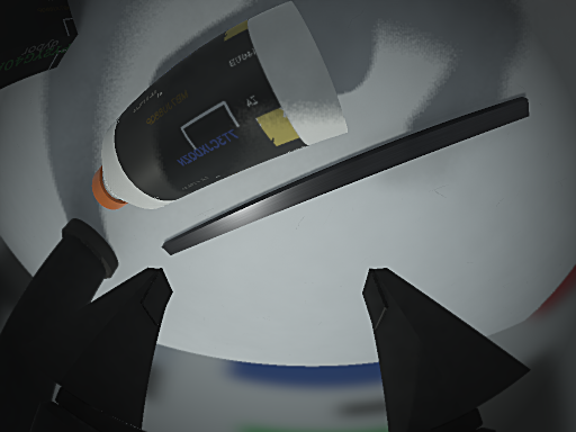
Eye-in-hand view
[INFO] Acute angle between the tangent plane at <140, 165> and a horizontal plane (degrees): 0
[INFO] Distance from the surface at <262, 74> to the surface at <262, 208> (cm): 9.4
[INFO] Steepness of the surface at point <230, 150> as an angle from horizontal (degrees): 27
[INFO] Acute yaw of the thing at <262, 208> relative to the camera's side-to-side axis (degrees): 29
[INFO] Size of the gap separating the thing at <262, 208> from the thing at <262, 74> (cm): 2.9
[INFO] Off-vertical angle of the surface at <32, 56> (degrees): 0
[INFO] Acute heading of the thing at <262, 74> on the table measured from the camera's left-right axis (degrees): 24
